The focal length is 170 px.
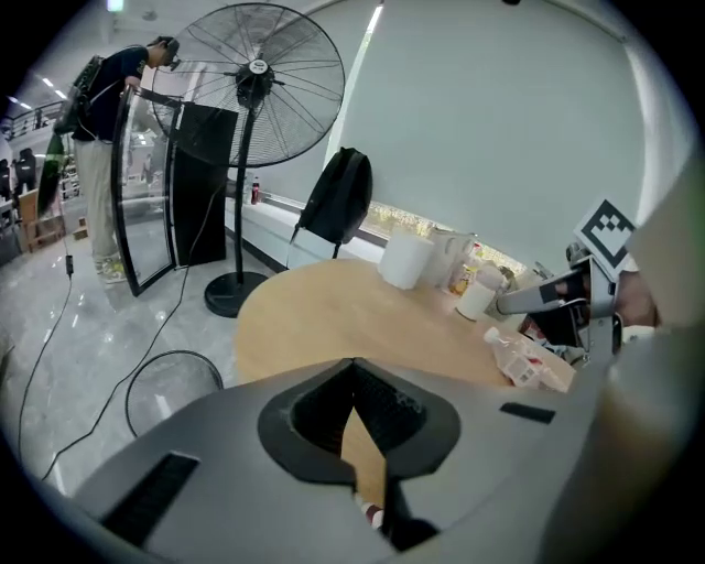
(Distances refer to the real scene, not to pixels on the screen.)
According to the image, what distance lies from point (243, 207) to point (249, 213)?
0.370ft

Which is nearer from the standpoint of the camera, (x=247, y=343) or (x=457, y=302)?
(x=247, y=343)

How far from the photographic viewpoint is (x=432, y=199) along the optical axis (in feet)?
2.27

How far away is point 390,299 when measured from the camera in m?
0.35

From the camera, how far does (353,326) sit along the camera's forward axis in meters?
0.25

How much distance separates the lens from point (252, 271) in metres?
1.08

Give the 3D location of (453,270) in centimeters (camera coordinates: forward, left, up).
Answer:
(61.6, -41.8, 4.3)

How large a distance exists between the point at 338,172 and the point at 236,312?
0.85 meters

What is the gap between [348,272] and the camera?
1.365ft

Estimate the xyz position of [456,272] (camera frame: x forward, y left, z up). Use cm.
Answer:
(61.4, -43.3, 3.4)

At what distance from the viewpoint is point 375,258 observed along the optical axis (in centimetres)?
77.1

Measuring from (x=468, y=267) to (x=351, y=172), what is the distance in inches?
24.91

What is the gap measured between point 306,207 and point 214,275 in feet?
2.46

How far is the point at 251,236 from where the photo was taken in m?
1.20

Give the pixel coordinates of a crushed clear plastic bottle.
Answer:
(518, 356)

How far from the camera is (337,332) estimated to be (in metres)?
0.23

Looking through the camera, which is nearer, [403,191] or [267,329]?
[267,329]

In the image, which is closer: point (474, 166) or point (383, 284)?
point (383, 284)
